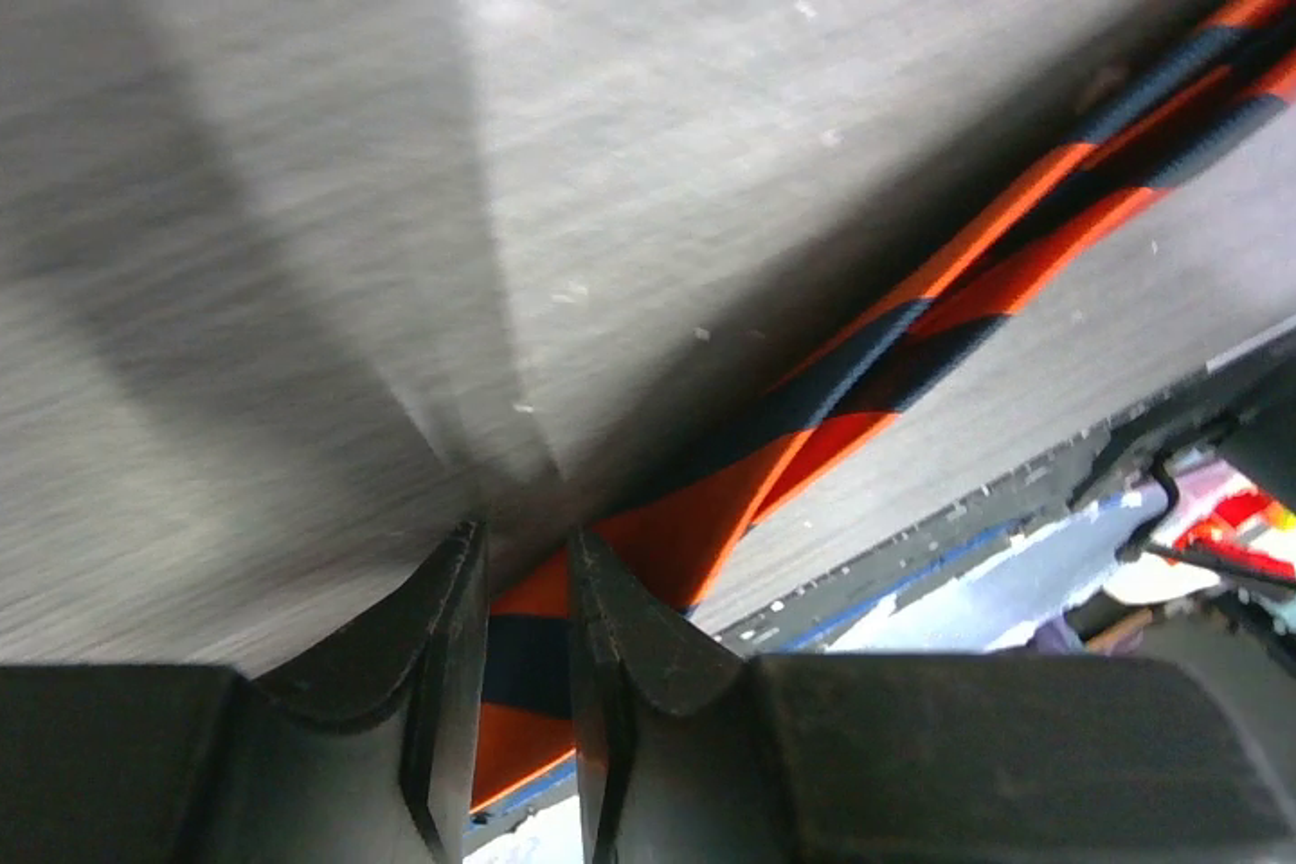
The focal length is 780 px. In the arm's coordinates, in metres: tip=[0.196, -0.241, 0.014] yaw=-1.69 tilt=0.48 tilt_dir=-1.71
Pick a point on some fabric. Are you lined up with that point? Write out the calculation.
Fabric: pixel (1199, 99)
Going straight down, the gripper lands at: (512, 514)
Error right in the image ≈ 0.133 m
Error up in the image ≈ 0.059 m
Image right, in the arm's axes = (cos(yaw), sin(yaw)) = (cos(-1.69), sin(-1.69)) = (-0.119, -0.993)
Image up, in the arm's axes = (-sin(yaw), cos(yaw)) = (0.993, -0.119)
Move = error right * image right + error up * image up = 0.133 * (-0.119, -0.993) + 0.059 * (0.993, -0.119) = (0.043, -0.139) m
Target = tip + move = (0.196, -0.241) + (0.043, -0.139) = (0.239, -0.380) m
Length of the move = sqrt(0.043^2 + (-0.139)^2) = 0.145 m
Lined up (within 0.02 m)? 0.145 >= 0.02, so no
